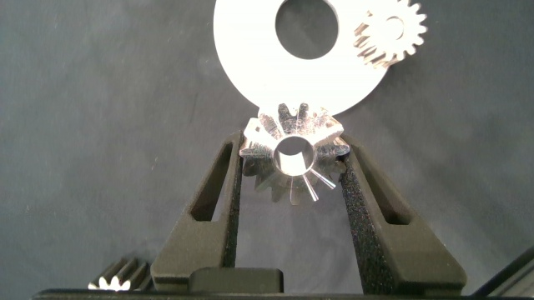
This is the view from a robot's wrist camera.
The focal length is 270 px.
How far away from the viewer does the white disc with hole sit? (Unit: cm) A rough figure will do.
About 21 centimetres

